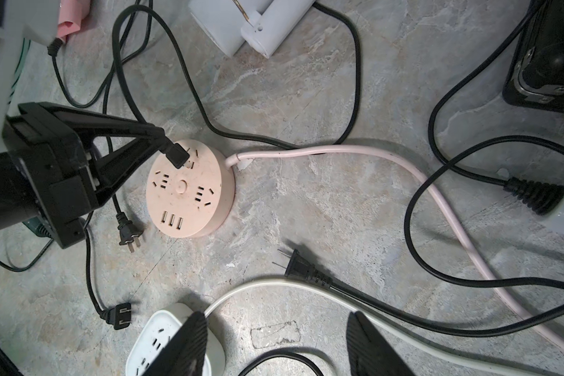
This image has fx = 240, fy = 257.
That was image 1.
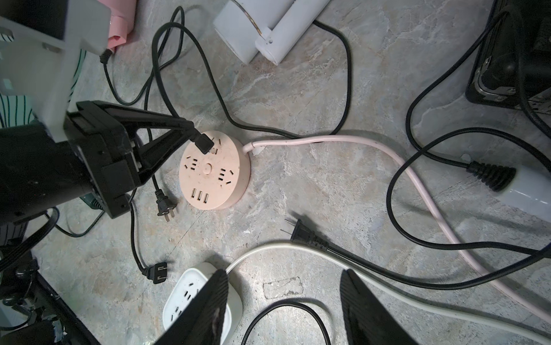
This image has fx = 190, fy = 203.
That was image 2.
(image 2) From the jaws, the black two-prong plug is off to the left as seen in the photo.
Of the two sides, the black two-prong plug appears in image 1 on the left.
